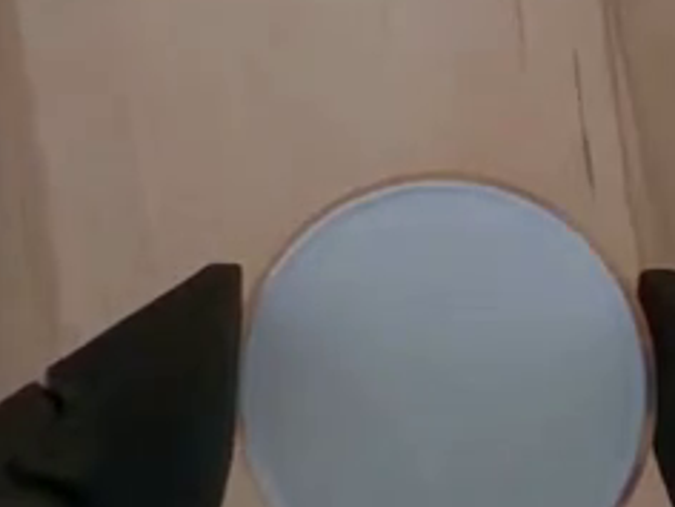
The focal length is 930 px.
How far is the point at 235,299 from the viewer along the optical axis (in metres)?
0.105

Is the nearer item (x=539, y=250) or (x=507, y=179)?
(x=539, y=250)

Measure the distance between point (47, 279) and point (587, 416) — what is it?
4.43 inches

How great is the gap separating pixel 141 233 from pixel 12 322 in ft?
0.096

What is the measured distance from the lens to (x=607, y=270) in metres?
0.099

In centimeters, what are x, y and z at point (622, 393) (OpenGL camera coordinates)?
(3.0, -1.5, -9.8)

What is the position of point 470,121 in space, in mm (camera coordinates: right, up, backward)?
(25, 25, -171)

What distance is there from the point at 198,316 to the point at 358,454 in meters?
0.024

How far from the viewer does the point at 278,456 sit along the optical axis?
0.101 metres

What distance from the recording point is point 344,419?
0.101 meters

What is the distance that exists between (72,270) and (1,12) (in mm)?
52

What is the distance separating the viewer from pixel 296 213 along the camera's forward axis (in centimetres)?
17.3

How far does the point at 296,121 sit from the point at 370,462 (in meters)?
0.087

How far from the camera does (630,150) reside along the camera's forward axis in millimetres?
168

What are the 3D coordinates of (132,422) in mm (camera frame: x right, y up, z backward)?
(-15, -13, -72)

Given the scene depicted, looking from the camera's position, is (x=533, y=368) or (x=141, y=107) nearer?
(x=533, y=368)

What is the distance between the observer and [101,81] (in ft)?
0.578

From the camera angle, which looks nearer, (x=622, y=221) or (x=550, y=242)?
(x=550, y=242)

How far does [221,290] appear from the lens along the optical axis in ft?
0.329

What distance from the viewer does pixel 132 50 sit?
176mm
